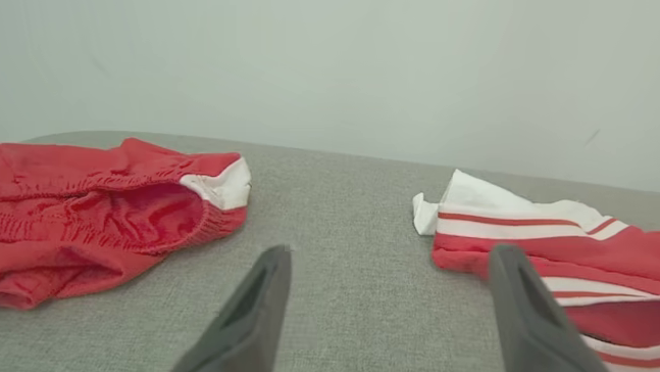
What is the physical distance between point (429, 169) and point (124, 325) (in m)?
0.292

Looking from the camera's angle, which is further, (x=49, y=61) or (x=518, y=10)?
(x=49, y=61)

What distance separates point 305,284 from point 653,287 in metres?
0.188

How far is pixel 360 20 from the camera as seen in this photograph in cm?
57.1

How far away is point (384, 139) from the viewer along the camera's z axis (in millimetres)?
620

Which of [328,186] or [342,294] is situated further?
[328,186]

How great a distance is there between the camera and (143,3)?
587 mm

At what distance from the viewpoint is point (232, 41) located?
59.3 centimetres

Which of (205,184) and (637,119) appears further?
(637,119)

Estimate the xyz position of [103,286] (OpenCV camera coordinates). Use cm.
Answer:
(-11.6, 5.2, 25.9)

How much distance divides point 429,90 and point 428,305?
1.254ft

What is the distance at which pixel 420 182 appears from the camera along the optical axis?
41.2 centimetres

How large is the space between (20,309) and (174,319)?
0.255 feet

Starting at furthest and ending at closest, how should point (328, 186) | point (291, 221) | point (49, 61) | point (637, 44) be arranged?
point (49, 61) → point (637, 44) → point (328, 186) → point (291, 221)

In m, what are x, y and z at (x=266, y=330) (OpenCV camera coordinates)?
(-0.012, 0.026, 0.089)

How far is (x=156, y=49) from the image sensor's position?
60.5 cm

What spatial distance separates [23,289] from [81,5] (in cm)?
44.6

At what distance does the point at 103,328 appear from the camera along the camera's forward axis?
242 mm

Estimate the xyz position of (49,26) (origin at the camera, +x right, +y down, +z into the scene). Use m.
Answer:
(-0.316, -0.179, 0.606)

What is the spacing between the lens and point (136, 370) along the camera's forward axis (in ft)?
0.724

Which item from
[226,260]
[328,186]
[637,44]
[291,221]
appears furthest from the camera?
[637,44]

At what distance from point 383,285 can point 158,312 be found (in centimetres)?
11.9

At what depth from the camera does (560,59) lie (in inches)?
22.17
